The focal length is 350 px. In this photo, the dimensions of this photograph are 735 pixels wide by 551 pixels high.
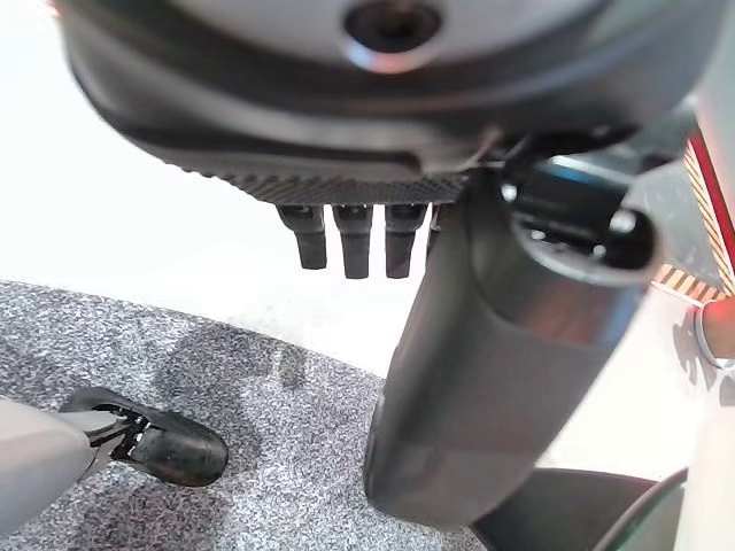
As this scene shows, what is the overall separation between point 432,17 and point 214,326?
1.674 feet

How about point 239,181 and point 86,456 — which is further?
point 86,456

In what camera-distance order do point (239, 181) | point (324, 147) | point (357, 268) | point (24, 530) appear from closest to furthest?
point (324, 147) < point (239, 181) < point (357, 268) < point (24, 530)

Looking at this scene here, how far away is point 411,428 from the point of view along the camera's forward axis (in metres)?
0.071

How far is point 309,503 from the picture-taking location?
0.475 meters

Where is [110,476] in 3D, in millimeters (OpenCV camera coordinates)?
(-321, 220, 404)

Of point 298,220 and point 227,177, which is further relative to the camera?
point 298,220

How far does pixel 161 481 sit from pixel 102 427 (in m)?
0.144

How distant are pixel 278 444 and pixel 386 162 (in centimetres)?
50.6

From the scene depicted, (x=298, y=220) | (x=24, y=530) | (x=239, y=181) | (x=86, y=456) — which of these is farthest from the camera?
(x=24, y=530)

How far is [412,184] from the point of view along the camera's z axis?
7.8 centimetres

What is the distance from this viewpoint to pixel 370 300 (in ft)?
1.922

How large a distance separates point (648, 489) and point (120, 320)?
1.917ft

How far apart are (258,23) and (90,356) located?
1.729 ft

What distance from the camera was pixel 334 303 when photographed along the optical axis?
559mm

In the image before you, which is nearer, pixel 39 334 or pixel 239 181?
pixel 239 181

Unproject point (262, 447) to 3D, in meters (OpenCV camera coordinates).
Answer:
(-0.165, 0.214, 0.471)

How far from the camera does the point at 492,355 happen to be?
5.5cm

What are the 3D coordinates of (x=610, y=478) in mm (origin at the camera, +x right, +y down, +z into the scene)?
(211, 176, 322)

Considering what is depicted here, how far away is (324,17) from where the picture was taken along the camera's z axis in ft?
0.128

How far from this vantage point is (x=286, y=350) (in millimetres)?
511

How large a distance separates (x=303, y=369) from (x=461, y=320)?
491 millimetres

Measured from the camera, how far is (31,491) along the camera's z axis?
20.2cm
